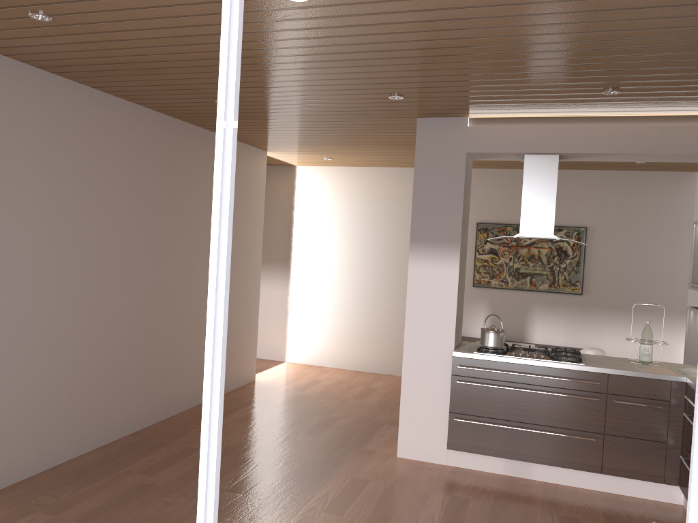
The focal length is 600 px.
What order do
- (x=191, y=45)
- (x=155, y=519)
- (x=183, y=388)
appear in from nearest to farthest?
(x=191, y=45) → (x=155, y=519) → (x=183, y=388)

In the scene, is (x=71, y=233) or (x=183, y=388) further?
(x=183, y=388)

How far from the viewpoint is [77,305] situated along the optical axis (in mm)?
4359

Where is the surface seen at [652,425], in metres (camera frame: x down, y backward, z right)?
(1.14, -4.17, 2.10)

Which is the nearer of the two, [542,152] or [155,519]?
[155,519]

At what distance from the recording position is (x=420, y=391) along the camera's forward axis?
4763 millimetres

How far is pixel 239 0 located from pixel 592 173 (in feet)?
21.1

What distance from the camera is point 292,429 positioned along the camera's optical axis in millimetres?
5386

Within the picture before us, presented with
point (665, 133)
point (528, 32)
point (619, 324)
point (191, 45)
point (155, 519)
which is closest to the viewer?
point (528, 32)

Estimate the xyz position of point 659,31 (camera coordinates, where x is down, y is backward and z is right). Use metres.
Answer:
(-1.02, -2.68, 1.38)

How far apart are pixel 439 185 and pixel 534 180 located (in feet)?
2.32

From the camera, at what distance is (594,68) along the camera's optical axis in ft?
10.7

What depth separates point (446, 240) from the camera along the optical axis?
469 cm

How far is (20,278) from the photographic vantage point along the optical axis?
3878mm

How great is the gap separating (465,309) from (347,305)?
61.2 inches

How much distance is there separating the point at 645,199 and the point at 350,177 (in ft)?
11.7

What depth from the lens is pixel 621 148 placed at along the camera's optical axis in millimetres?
4286

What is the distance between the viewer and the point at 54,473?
4.13m

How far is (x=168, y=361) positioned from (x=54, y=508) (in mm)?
1933

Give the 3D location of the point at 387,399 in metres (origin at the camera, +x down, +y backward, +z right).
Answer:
(1.51, -6.62, 0.42)

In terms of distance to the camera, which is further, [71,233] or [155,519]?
[71,233]

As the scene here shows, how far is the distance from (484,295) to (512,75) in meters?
4.35

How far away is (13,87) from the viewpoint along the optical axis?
3.74 meters
